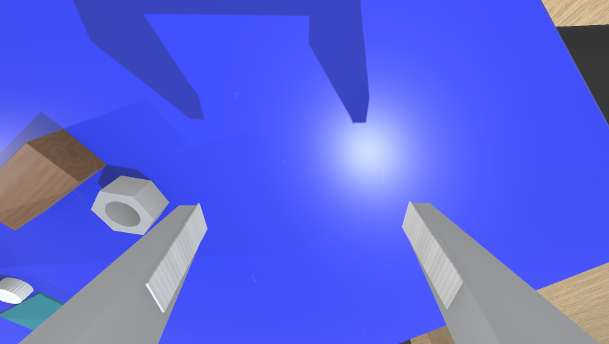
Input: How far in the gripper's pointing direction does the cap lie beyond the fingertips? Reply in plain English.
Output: Projected onto the approach axis, the distance from the fingertips to the cap comes to 2.7 inches.
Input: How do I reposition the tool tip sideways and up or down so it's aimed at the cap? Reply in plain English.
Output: For a straight-on approach to the cap, shift the end effector 12.4 inches left and 6.5 inches down.
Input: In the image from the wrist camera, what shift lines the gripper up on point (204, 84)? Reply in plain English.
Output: Lining the jaws up with point (204, 84) requires a translation of 2.3 inches left and 1.8 inches up.
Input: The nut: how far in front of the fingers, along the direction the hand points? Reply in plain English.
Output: The nut lies ahead of the gripper tips, along the gripper axis, by 1.9 inches.
